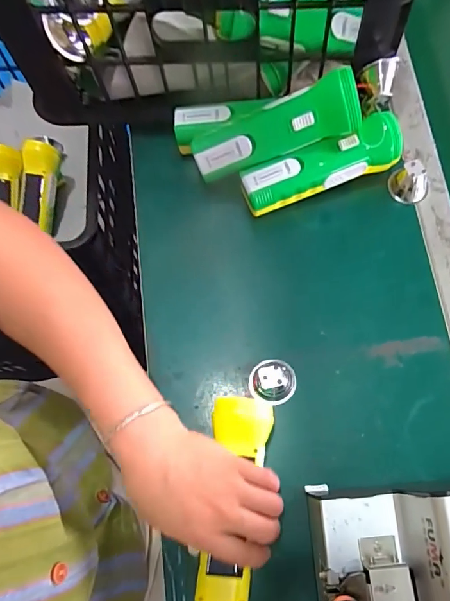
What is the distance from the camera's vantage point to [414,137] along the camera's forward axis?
18.98 inches

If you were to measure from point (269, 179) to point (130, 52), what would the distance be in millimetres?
180

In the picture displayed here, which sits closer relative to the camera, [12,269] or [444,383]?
[12,269]

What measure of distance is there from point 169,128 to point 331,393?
13.39 inches

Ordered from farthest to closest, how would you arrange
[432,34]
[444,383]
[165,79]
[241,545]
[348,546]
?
[432,34] > [165,79] > [444,383] > [241,545] > [348,546]

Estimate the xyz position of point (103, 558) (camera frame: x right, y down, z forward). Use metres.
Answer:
(-0.107, 0.231, 0.326)

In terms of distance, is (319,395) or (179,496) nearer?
(179,496)

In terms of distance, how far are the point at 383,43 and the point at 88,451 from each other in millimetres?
496

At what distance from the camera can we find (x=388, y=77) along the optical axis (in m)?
0.424

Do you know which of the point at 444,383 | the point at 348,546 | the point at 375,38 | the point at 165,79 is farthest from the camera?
the point at 165,79

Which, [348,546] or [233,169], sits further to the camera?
[233,169]

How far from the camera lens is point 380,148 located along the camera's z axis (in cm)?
42.7

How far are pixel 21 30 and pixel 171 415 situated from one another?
38.3 centimetres

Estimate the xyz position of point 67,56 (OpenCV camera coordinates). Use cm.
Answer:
(-14.3, -21.9, 45.9)

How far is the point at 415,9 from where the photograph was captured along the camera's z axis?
0.734 meters

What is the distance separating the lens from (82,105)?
526mm

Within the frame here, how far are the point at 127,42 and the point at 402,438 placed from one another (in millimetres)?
452

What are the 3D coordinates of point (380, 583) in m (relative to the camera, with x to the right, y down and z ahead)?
(0.094, 0.173, 0.201)

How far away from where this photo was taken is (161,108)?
50.1cm

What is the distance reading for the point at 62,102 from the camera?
0.532 meters

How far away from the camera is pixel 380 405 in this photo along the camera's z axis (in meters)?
0.347

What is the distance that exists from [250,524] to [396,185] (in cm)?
38.1

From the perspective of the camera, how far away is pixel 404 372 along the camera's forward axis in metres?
0.356
